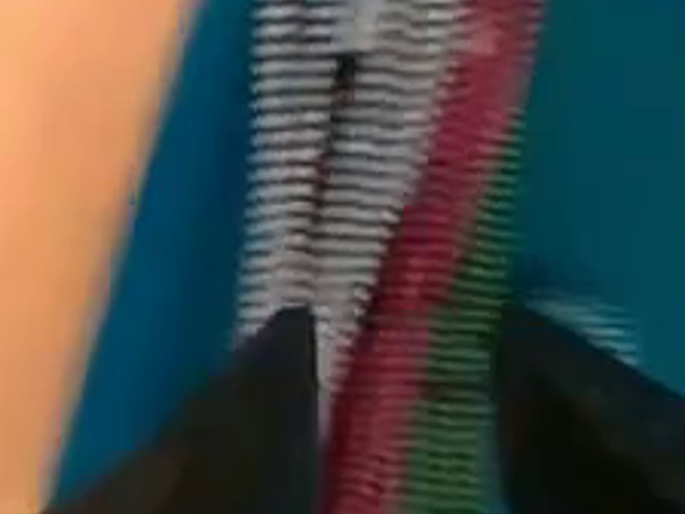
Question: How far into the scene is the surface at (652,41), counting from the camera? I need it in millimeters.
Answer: 185 mm

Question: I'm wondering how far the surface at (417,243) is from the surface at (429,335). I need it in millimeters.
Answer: 16 mm

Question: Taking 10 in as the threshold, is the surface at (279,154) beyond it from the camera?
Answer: no

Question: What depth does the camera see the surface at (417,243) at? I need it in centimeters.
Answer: 16.8 cm

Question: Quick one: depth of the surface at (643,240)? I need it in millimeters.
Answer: 189 mm

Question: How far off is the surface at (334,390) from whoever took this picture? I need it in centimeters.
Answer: 16.9 cm

